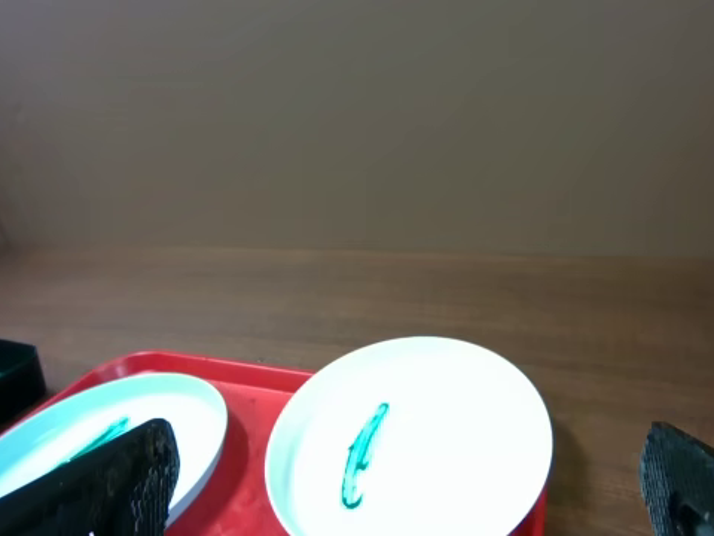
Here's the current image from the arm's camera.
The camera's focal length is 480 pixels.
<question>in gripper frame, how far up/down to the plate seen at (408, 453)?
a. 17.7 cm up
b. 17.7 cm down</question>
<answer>b. 17.7 cm down</answer>
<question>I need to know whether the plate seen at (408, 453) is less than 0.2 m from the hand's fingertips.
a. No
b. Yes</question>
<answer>a. No</answer>
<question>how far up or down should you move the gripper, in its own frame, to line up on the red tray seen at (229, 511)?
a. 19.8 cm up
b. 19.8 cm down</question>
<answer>b. 19.8 cm down</answer>
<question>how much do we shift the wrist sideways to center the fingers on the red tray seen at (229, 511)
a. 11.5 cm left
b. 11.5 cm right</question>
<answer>a. 11.5 cm left</answer>
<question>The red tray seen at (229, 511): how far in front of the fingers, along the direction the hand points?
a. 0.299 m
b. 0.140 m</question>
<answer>b. 0.140 m</answer>
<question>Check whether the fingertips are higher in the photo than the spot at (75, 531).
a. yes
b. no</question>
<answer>a. yes</answer>
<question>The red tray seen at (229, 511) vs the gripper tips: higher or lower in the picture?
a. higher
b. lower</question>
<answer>b. lower</answer>
